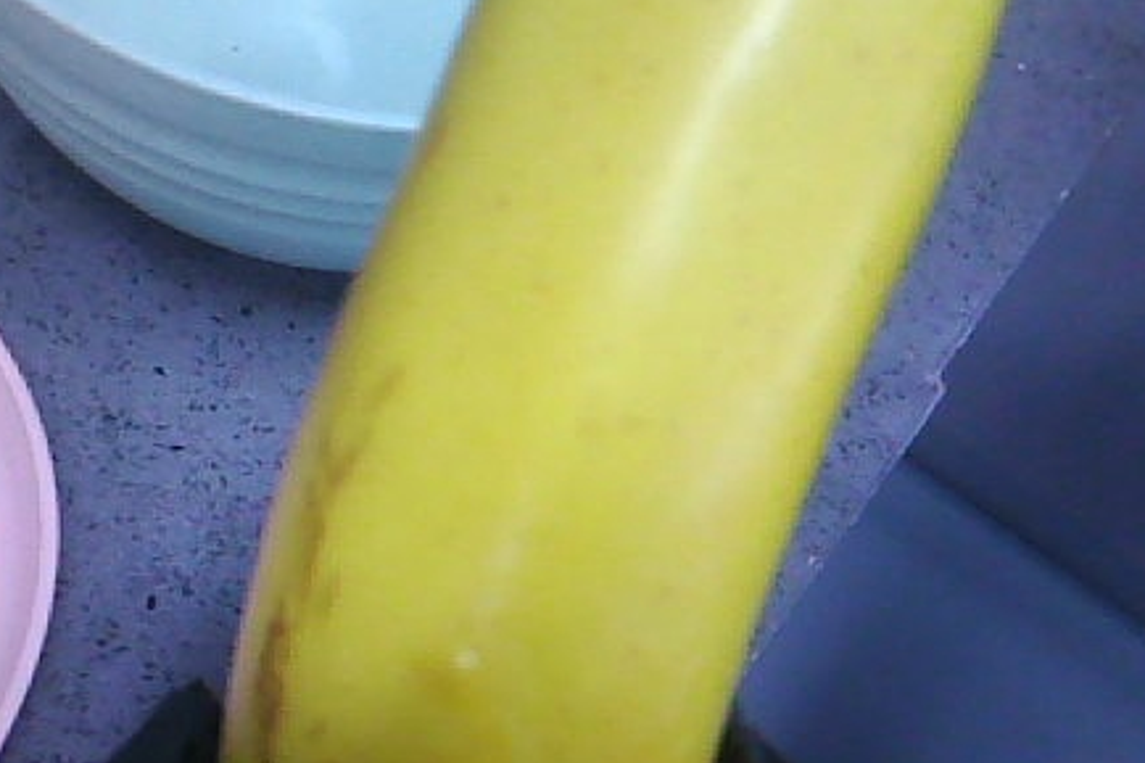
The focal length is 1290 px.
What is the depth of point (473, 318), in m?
0.09
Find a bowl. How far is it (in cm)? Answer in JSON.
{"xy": [273, 35], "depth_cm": 35.3}
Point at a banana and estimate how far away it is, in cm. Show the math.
Position in the image: (618, 294)
Opposite edges: (291, 458), (758, 611)
Size in pixels = √((758 − 291)² + (611 − 458)²) = 491 px
Actual size ≈ 3.6 cm
Distance from the camera = focal length × actual size ÷ size in pixels = 1290 × 3.6 ÷ 491 = 9.5 cm
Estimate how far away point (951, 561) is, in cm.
134.2
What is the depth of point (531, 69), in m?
0.09
